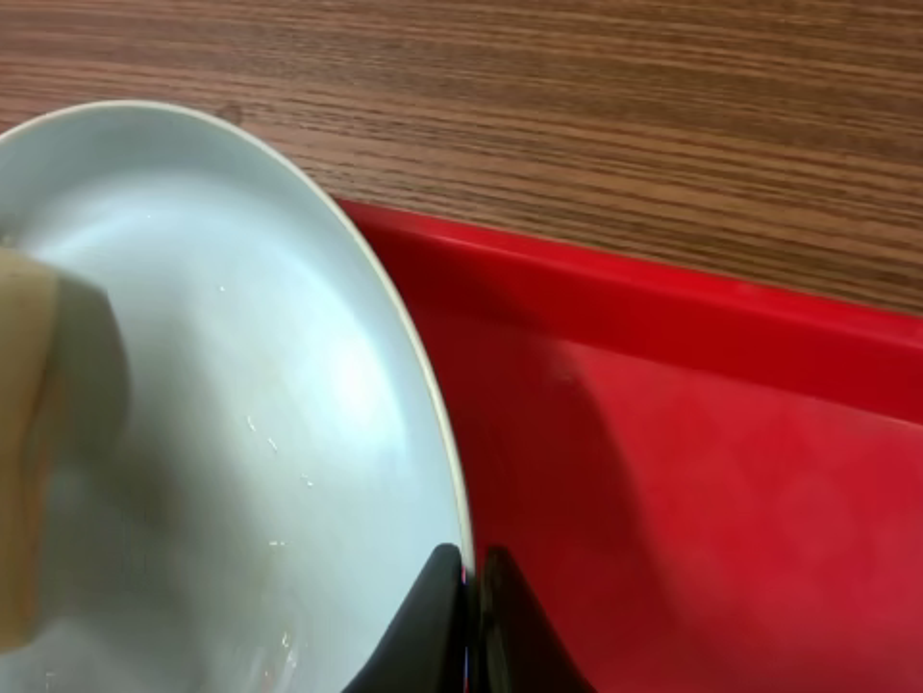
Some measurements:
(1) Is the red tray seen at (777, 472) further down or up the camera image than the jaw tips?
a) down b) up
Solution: b
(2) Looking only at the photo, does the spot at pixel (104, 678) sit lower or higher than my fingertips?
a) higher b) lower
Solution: b
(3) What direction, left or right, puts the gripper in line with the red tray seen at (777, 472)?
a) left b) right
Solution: b
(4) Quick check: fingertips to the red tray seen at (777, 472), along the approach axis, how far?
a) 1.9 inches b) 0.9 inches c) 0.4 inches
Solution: b
